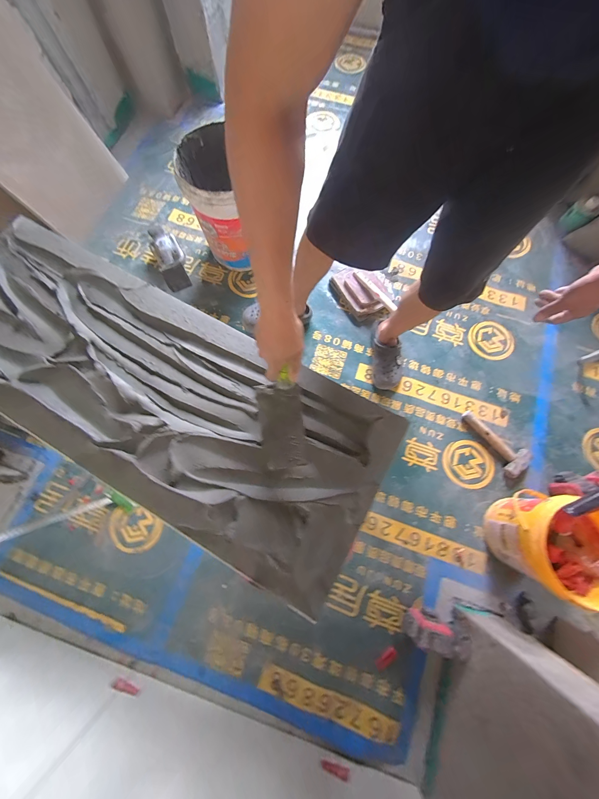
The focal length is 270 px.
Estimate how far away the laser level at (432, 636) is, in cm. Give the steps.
Edge pixels: (402, 627), (469, 641)
Real size ≈ 19.1 cm
Apparent size = √((469 − 402)² + (641 − 627)²) = 68 px
Distance from the camera = focal length × real size ÷ apparent size = 270 × 19.1 ÷ 68 = 75.8 cm
